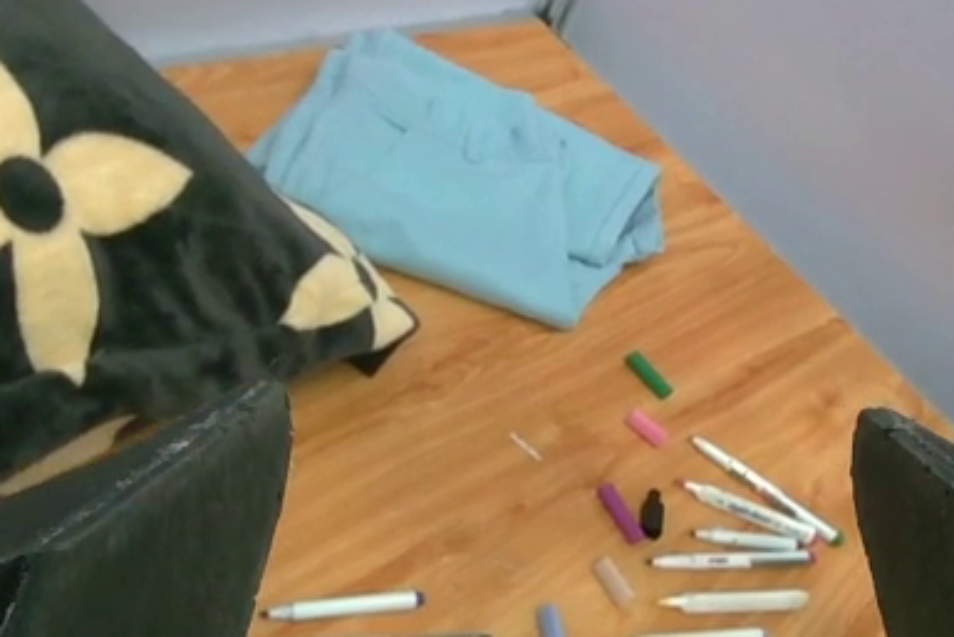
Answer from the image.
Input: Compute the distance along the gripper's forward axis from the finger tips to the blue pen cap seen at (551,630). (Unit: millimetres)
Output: 125
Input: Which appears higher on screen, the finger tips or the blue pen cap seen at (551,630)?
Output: the finger tips
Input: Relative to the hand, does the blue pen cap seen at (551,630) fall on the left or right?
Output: left
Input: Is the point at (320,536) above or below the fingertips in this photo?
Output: below
